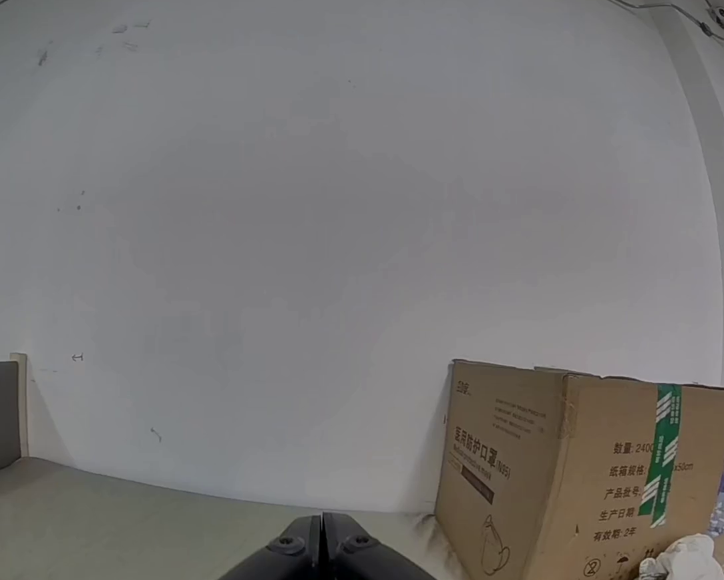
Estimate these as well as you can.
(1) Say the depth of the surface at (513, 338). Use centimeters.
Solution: 117.6 cm
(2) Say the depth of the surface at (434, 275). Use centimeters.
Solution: 118.4 cm
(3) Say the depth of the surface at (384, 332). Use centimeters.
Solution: 114.5 cm
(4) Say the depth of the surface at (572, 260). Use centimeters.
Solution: 123.4 cm
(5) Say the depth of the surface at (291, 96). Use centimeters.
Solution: 124.6 cm
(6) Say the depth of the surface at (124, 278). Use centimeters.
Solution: 110.4 cm
